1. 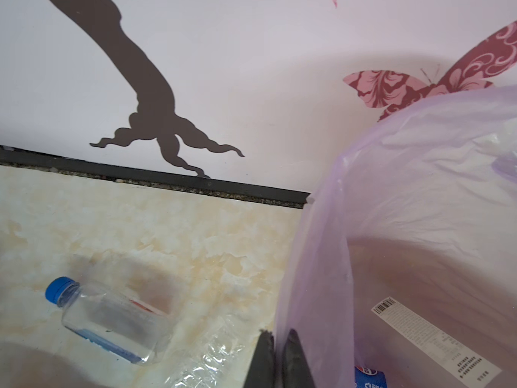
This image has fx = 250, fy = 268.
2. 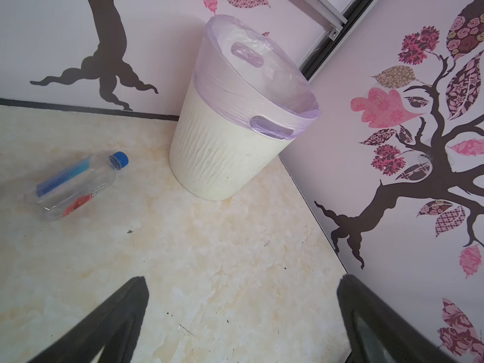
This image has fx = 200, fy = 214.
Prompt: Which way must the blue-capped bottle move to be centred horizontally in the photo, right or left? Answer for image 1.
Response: Right

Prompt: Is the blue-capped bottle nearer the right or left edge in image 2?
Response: Left

